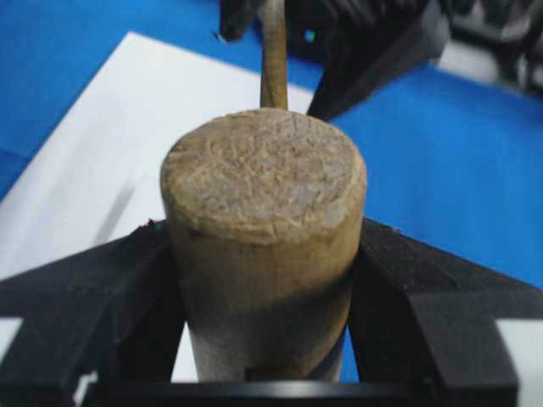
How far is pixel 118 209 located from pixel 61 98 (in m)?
0.142

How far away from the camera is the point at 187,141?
0.115 m

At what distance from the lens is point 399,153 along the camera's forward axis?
1.900 feet

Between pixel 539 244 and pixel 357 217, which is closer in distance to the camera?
pixel 357 217

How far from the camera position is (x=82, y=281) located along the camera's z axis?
0.099 meters

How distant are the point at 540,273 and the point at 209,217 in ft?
1.642

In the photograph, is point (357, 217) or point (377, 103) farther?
point (377, 103)

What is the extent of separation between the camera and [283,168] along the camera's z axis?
0.350 ft

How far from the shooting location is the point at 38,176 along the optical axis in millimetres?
420

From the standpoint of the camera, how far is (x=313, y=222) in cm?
9.5

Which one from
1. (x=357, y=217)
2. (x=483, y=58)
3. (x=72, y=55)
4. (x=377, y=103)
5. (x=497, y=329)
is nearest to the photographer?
(x=497, y=329)

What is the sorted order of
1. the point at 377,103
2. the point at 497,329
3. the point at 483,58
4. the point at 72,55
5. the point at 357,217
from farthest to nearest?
the point at 483,58
the point at 377,103
the point at 72,55
the point at 357,217
the point at 497,329

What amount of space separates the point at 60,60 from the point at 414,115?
0.395 m

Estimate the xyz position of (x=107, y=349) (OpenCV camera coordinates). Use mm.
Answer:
(-26, 25, 91)

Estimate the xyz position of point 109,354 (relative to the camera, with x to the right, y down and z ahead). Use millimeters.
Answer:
(-26, 26, 92)

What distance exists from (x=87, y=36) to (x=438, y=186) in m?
0.398

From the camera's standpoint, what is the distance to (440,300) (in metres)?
0.088

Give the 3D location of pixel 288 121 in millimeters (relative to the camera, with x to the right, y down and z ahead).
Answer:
(6, -18, 120)

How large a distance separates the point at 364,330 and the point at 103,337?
0.059 m

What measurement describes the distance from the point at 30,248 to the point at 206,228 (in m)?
0.320

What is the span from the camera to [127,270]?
0.340 feet

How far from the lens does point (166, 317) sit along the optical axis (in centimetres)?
13.1

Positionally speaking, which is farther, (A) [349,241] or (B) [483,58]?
(B) [483,58]
